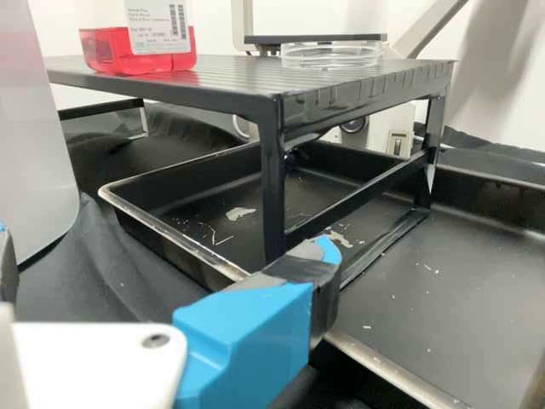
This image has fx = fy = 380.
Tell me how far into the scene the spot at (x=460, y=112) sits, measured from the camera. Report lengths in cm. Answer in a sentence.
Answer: The camera sees the spot at (x=460, y=112) at a depth of 67.2 centimetres.
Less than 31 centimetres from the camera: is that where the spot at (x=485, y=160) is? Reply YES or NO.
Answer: NO
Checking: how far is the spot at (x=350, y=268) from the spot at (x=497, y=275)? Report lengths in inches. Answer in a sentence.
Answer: A straight line from the spot at (x=350, y=268) to the spot at (x=497, y=275) would be 4.5 inches long.
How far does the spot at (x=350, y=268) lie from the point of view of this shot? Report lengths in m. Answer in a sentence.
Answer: From the lens, the spot at (x=350, y=268) is about 0.303 metres away.
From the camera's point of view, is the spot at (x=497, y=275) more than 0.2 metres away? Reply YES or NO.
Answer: YES
